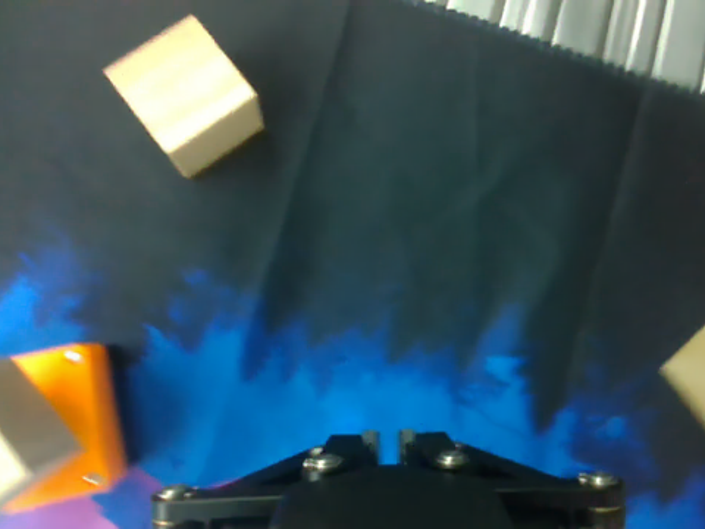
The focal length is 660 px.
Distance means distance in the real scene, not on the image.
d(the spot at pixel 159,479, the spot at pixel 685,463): 341 millimetres
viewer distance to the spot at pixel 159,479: 417 millimetres
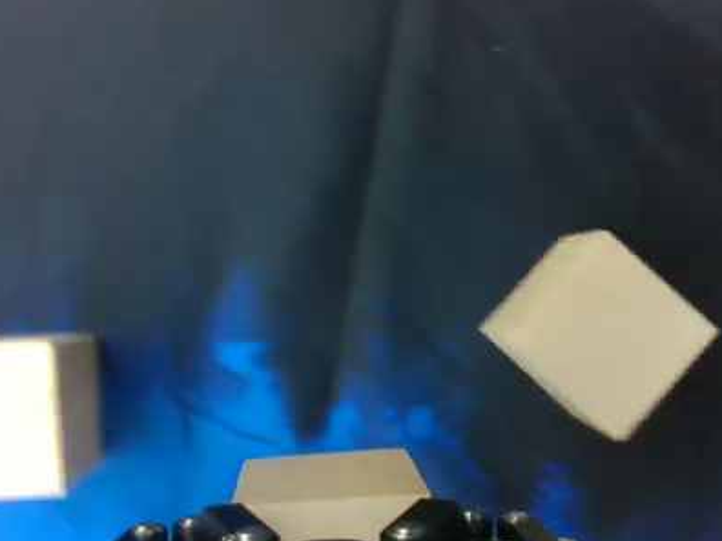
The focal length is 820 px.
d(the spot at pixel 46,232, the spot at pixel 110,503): 129 millimetres
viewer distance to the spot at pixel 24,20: 380 millimetres
